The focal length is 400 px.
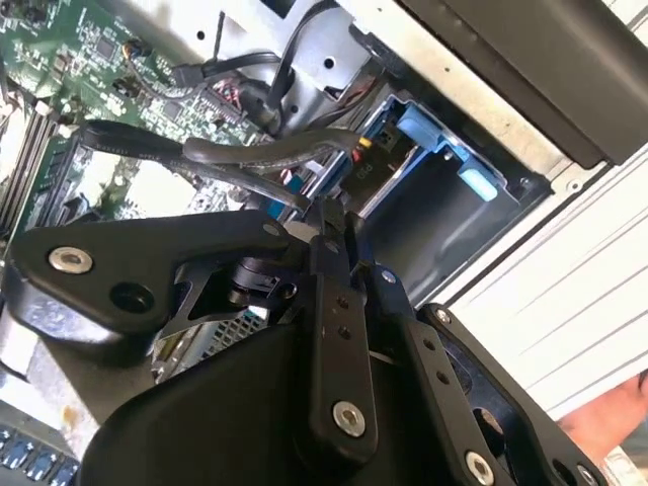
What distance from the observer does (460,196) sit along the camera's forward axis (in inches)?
8.63

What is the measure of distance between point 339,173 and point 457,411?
11.6 cm

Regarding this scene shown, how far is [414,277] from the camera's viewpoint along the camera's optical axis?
0.206 metres

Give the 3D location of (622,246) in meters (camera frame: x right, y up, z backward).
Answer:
(0.244, -0.004, -0.323)

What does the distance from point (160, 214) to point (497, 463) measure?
12.42 inches

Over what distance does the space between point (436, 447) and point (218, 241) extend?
0.061 meters

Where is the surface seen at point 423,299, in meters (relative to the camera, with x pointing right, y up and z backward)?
(0.046, -0.026, -0.183)

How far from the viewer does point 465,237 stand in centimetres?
19.1

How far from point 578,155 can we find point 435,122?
50mm

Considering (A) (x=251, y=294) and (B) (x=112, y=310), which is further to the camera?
(A) (x=251, y=294)

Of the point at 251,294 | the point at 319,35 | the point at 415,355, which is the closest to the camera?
the point at 415,355

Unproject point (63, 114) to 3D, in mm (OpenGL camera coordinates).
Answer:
(-195, 96, -298)

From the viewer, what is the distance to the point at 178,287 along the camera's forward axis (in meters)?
0.090

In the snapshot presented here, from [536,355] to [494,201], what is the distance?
0.269m

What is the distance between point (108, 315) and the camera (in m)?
0.063

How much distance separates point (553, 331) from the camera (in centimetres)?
36.7

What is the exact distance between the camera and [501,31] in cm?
12.0

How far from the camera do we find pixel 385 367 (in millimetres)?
89

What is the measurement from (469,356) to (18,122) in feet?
1.207

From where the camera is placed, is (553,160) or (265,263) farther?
(553,160)

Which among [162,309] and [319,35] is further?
[319,35]

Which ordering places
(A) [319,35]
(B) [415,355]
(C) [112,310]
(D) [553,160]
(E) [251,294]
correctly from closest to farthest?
(C) [112,310], (B) [415,355], (E) [251,294], (D) [553,160], (A) [319,35]

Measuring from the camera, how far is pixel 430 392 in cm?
7.6
